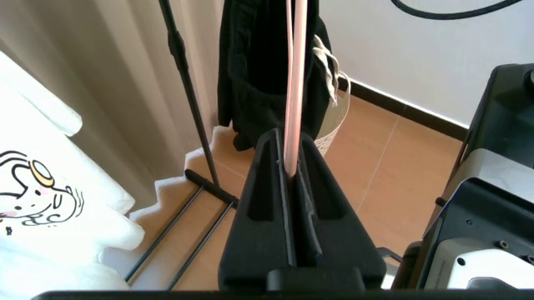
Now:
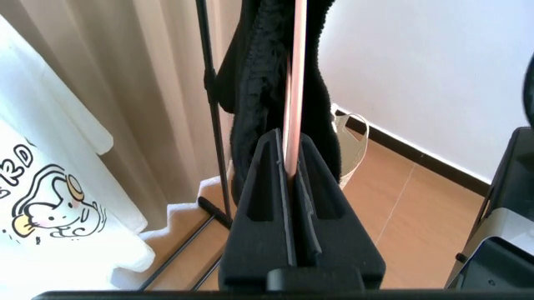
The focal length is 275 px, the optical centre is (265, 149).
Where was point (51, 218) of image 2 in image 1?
[18, 208]
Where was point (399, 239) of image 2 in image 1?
[385, 191]
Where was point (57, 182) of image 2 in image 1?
[18, 169]
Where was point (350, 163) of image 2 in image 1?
[333, 121]
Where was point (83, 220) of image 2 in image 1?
[56, 206]
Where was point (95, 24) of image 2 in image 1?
out of view
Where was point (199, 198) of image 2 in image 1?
[186, 171]
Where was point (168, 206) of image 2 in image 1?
[156, 182]
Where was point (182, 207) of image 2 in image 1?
[169, 182]
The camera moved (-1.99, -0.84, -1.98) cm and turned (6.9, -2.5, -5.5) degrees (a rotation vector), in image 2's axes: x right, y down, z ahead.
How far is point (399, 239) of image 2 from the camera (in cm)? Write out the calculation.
Same point in image 1: (385, 191)
Lens distortion: small
With the camera's turn undone = (385, 191) rotated by (-6.9, 2.5, 5.5) degrees = (397, 240)
Parallax in x = 397 - 399 = -2 px, too small to triangulate
Depth by eye ≈ 122.7 cm
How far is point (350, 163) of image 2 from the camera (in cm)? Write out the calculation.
Same point in image 1: (333, 121)
Lens distortion: small
With the camera's turn undone = (333, 121) rotated by (-6.9, 2.5, 5.5) degrees = (346, 161)
Parallax in x = 346 - 350 = -4 px, too small to triangulate
Depth by eye ≈ 114.2 cm
